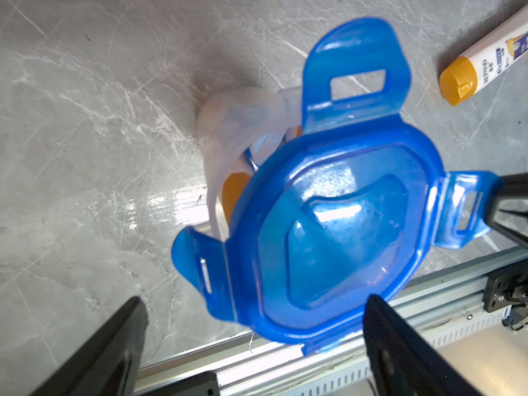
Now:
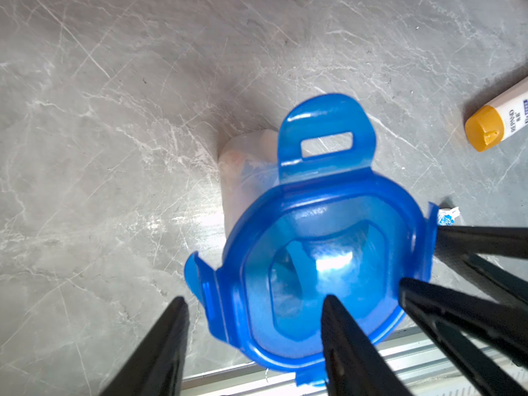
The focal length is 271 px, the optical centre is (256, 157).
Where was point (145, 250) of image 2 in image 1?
[109, 231]
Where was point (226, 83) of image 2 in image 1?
[184, 38]
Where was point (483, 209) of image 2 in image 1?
[457, 165]
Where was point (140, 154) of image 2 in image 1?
[92, 125]
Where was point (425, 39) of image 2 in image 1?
out of view
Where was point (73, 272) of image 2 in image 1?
[29, 260]
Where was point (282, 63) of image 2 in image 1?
[246, 15]
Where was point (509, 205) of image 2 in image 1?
[481, 160]
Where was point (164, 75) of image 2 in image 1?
[111, 30]
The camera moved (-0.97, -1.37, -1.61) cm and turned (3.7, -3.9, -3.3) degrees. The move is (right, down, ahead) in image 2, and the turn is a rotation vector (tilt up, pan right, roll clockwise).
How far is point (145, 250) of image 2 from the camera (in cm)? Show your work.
In image 1: (109, 231)
Lens distortion: small, but non-square pixels can throw off triangulation
Depth by eye ≈ 24.3 cm
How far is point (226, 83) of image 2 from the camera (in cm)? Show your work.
In image 1: (184, 38)
Lens distortion: small, but non-square pixels can throw off triangulation
Depth by eye ≈ 21.9 cm
